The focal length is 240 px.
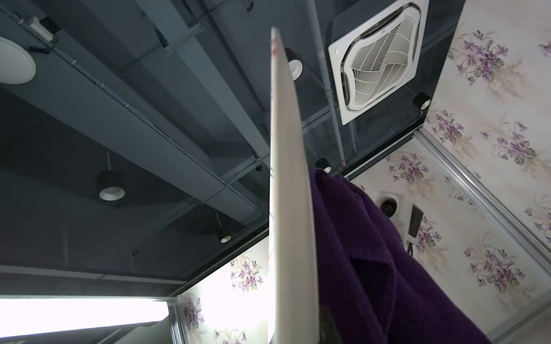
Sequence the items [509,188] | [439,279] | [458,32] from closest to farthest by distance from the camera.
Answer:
[458,32], [509,188], [439,279]

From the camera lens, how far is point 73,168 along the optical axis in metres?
2.428

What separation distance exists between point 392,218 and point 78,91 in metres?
2.079

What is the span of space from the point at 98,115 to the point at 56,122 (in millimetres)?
543

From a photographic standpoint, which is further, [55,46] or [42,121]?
[42,121]

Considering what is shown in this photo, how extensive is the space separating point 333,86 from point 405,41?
66.5 centimetres

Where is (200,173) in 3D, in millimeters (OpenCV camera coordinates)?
(-766, 20, 2613)

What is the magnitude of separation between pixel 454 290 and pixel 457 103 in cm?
47.4

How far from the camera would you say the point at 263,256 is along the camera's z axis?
0.825 metres

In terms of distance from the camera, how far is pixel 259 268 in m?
0.811

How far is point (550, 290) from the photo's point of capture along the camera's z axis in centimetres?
50.6

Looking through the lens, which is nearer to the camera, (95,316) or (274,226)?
(274,226)

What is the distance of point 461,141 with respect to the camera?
2.062ft

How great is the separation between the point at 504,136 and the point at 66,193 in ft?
10.849

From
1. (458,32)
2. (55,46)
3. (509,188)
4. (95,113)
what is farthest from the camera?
(95,113)

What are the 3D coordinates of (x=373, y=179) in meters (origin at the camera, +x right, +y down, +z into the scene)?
(0.340, 0.025, 0.783)

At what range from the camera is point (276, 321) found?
0.059 meters

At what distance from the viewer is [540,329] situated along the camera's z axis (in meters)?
0.497

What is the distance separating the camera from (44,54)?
4.992ft

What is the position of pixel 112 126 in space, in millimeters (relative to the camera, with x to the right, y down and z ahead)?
(-1191, -310, 1933)

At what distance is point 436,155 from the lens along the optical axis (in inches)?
28.41

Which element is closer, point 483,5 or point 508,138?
point 483,5

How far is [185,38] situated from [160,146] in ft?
2.952
